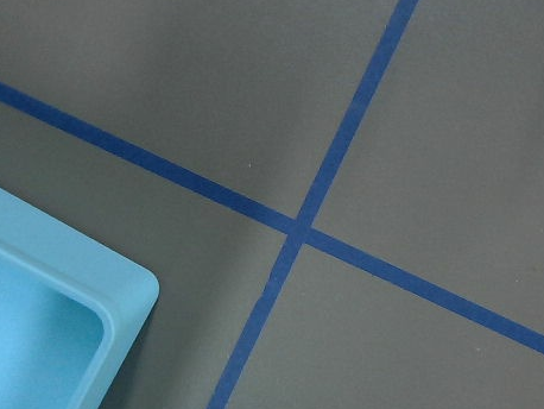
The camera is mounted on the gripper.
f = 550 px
From where this photo was taken, how far away is point x=35, y=379?
Answer:
13.2 in
At what distance from the camera does point x=299, y=101 appear?
Answer:
12.7 in
Compute the depth of point x=209, y=98 in camera coordinates.
Answer:
12.9 in
Distance between point x=209, y=98 and point x=96, y=42 please
Answer:
2.9 in
Say the depth of point x=298, y=190.
Answer:
12.7 in
So how far away from us is point x=96, y=42 in this picture?
Answer:
13.1 in
Kindly provide the distance between point x=295, y=272 and point x=298, y=190.
Answer:
1.9 in
